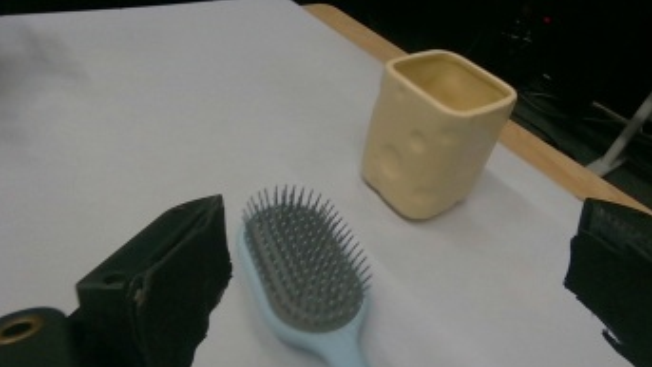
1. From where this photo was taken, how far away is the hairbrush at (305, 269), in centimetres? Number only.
26
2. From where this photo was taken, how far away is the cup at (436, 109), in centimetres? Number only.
28
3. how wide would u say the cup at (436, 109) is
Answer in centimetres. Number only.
10
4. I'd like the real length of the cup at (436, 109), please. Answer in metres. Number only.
0.14
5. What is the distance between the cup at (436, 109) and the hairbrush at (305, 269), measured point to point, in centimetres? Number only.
14
